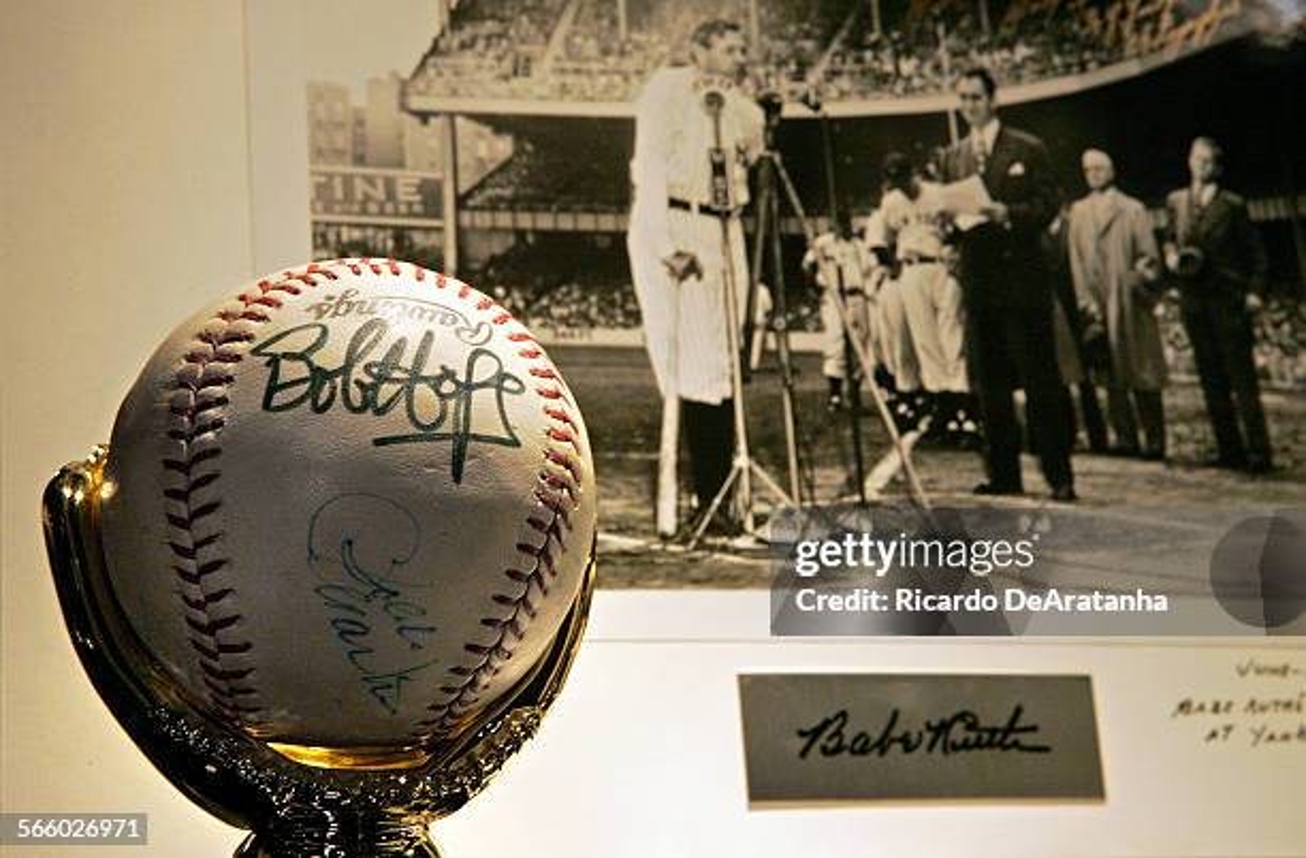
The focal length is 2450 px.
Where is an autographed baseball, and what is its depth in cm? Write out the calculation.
Location: (351, 504)
Endpoints: (137, 632), (560, 376)
Span in pixels = √((560 - 137)² + (632 - 376)²) = 494 px
Actual span ≈ 7.7 cm
Depth = focal length × actual span / span in pixels = 2450 × 7.7 / 494 = 38.2 cm
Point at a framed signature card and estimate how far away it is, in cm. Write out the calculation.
Location: (918, 737)
Endpoints: (743, 737), (1097, 741)
Span in pixels = √((1097 - 743)² + (741 - 737)²) = 354 px
Actual span ≈ 7.9 cm
Depth = focal length × actual span / span in pixels = 2450 × 7.9 / 354 = 54.7 cm
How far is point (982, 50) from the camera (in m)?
0.575
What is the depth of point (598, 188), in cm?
55.6
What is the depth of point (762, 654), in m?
0.544
